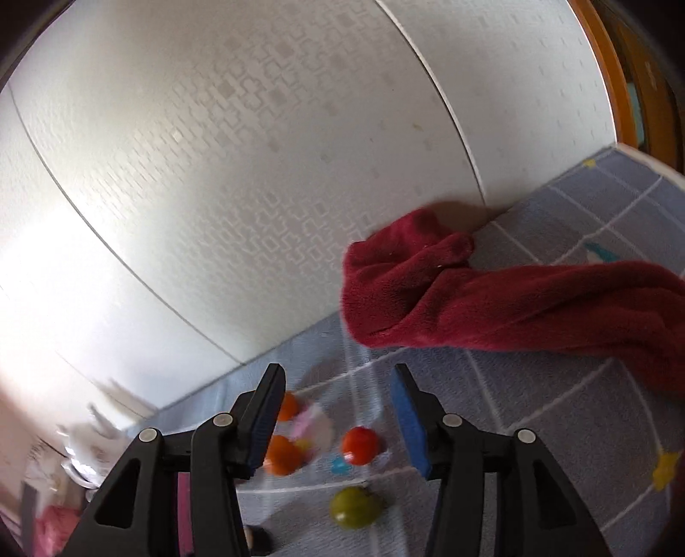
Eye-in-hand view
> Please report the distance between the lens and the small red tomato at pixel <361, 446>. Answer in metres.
I'd say 0.164 m.
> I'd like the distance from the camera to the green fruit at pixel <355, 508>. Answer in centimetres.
Roughly 12.6 cm.
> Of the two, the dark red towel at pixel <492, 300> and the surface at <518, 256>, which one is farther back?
Farther: the surface at <518, 256>
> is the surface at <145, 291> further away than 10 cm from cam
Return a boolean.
true
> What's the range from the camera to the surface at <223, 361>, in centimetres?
Its depth is about 36.3 cm.
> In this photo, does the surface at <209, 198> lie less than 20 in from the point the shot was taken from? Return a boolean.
true
